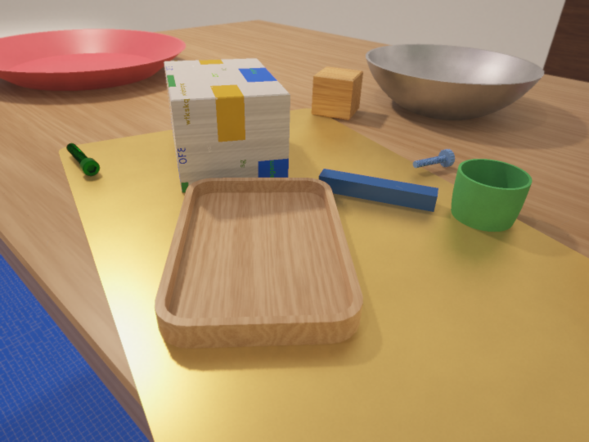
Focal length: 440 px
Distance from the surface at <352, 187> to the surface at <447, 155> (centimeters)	10
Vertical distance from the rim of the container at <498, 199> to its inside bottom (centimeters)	3
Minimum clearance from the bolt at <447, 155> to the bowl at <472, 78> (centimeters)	8
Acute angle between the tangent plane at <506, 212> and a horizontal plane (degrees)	86
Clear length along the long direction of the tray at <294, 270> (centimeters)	13
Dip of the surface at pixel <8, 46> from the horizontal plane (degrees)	37
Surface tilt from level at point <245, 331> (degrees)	90
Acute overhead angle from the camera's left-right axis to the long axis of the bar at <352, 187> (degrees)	18
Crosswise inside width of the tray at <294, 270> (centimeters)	9
